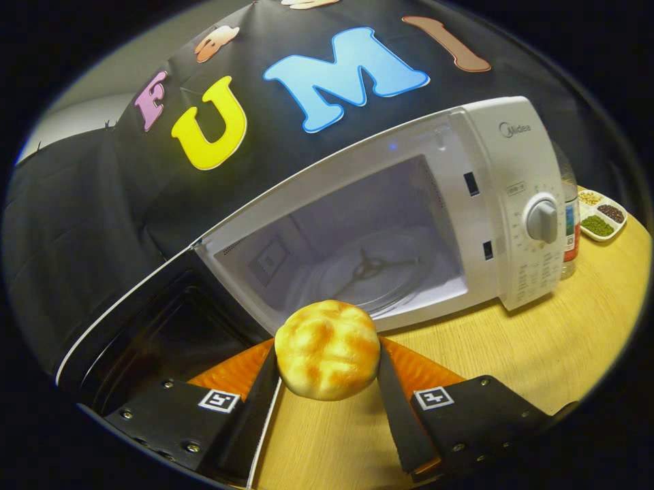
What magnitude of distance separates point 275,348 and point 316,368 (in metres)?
0.031

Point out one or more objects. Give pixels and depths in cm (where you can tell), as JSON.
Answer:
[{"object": "white microwave", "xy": [498, 199], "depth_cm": 12.3}, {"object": "round golden bread bun", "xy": [328, 350], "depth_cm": 10.5}, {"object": "bottle", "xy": [569, 224]}, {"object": "dark microwave door", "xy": [157, 327]}, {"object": "wooden table", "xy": [519, 354]}, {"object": "glass turntable", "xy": [372, 267]}]

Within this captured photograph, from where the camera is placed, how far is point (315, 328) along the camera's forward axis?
0.367ft

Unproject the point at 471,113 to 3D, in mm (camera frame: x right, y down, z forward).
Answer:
(88, -95, 92)

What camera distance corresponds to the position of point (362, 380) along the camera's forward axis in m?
0.094

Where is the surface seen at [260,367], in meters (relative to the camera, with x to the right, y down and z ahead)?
(-0.034, 0.072, 0.095)

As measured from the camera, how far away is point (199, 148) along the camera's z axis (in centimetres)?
55.5

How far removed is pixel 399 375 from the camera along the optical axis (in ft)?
0.275

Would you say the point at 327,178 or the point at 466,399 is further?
the point at 327,178

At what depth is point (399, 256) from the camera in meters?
0.333

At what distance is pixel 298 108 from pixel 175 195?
0.536 metres

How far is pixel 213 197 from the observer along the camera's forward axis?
62.0 centimetres

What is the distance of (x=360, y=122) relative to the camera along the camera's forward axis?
430mm

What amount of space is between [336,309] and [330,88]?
539mm

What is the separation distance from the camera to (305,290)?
1.220ft

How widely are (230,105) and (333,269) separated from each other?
59.0cm

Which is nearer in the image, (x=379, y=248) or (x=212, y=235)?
(x=212, y=235)

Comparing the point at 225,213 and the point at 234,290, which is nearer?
the point at 234,290
